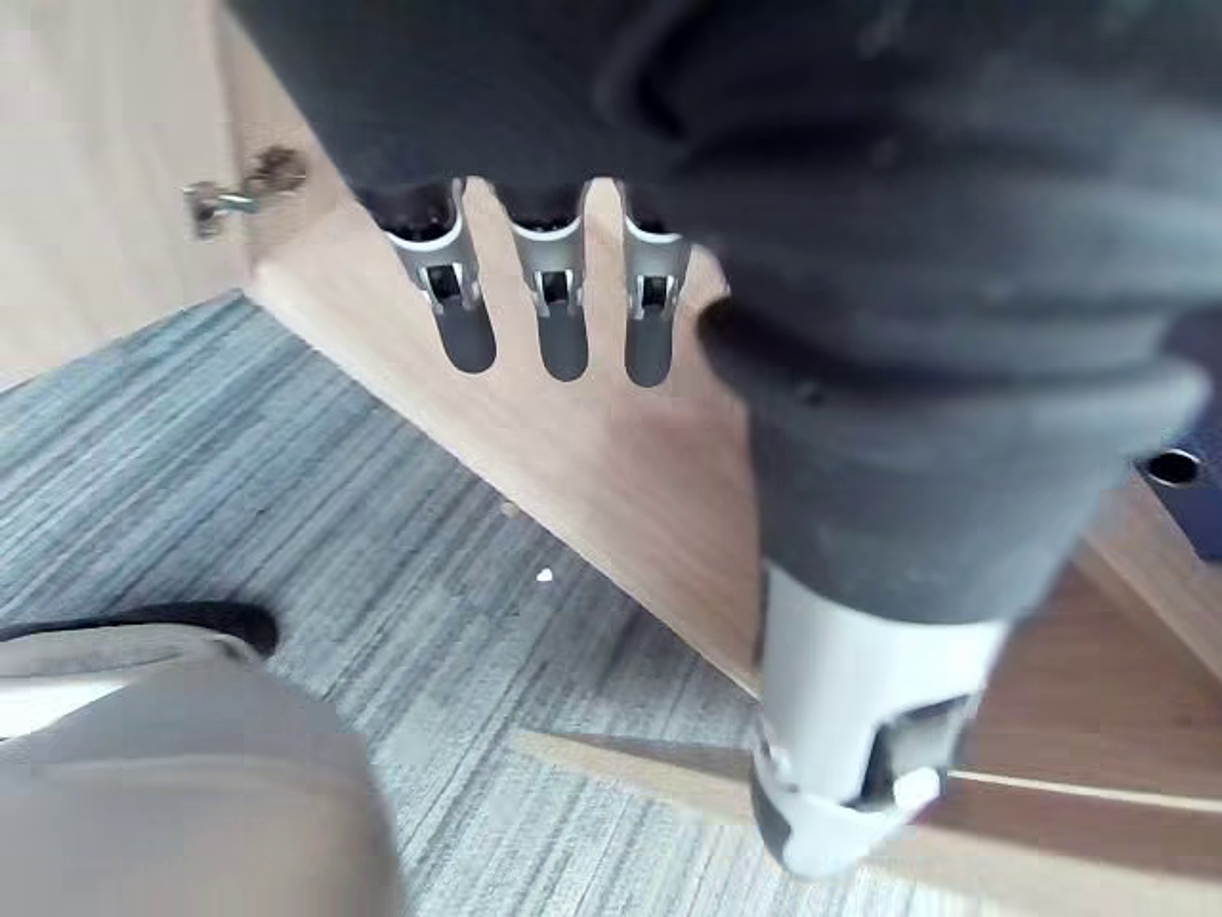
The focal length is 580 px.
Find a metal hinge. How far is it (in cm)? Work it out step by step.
Pixel: (277, 172)
Opposite edges: (190, 216), (303, 161)
Span in the image = sqrt((303 - 190)^2 + (216 - 161)^2) = 126 px
Real span ≈ 9.8 cm
Distance = focal length * real span / span in the image = 580 * 9.8 / 126 = 45.1 cm
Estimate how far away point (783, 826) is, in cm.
7.4
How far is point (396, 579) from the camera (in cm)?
58.1
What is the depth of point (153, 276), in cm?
45.5
